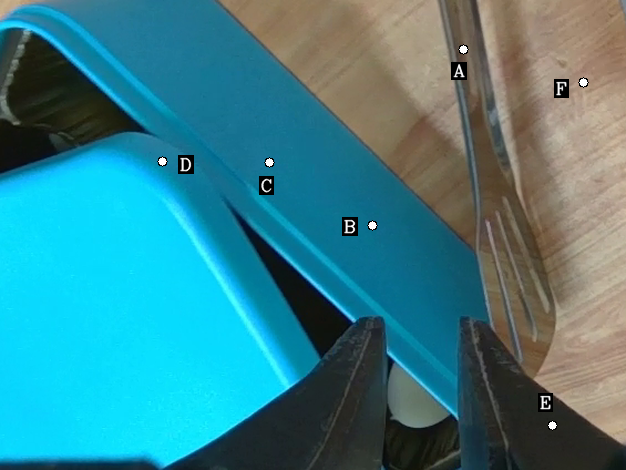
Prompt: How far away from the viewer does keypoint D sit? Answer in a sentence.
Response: By my estimate, keypoint D is 18.4 cm from the camera.

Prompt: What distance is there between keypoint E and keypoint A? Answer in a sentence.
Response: The distance of keypoint E from keypoint A is about 14.0 cm.

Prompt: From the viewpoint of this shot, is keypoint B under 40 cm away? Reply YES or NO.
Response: YES

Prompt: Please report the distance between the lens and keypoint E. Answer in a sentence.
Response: Along the camera's viewing axis, keypoint E is 8.2 cm out.

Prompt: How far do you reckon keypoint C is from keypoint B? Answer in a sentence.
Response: The 3D distance between keypoint C and keypoint B comes to 3.5 cm.

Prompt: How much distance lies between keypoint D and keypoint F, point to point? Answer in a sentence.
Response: The straight-line distance between keypoint D and keypoint F is 11.3 cm.

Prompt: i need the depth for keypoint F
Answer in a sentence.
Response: In camera coordinates, keypoint F has a depth of 18.9 cm.

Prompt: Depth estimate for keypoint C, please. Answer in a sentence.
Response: Relative to the camera, keypoint C sits at a depth of 20.2 cm.

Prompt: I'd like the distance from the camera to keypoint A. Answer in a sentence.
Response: Along the camera's viewing axis, keypoint A is 19.9 cm out.

